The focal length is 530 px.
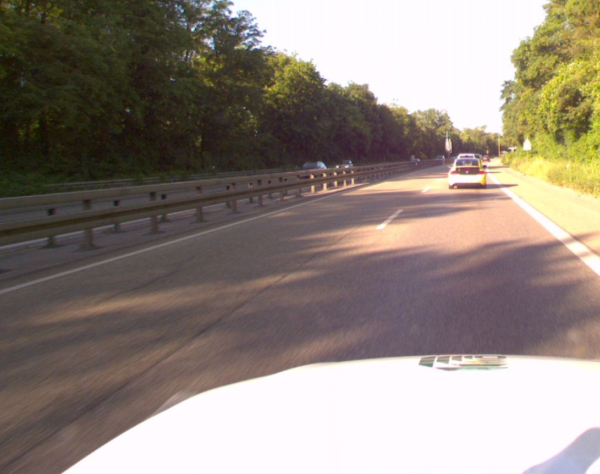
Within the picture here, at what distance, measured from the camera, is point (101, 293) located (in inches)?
281

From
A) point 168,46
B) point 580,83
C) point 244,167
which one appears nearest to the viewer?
point 580,83

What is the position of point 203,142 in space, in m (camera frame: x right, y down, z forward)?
(-8.32, -8.90, 53.66)

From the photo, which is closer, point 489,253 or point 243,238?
point 489,253

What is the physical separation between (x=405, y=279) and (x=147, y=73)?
39.0 metres

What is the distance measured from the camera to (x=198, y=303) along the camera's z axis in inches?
251

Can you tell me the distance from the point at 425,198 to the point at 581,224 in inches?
336

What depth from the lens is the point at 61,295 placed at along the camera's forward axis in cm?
711

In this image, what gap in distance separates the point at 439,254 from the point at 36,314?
16.2 feet

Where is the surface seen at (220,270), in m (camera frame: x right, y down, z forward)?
(-0.96, 0.42, 8.05)

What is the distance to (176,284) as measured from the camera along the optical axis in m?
7.32

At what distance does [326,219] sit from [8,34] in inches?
885

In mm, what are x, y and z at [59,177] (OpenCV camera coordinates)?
(-11457, -3233, 31463)

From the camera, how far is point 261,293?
6561 millimetres

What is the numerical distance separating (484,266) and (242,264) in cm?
349

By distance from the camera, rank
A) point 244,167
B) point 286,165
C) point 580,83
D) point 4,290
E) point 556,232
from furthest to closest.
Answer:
point 286,165
point 244,167
point 580,83
point 556,232
point 4,290

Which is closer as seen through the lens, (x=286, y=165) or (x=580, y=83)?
(x=580, y=83)

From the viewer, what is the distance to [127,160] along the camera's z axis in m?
40.9

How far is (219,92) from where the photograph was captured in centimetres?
5103

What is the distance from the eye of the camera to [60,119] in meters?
31.3

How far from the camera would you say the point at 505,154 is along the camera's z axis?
6243 centimetres

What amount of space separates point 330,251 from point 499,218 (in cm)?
521
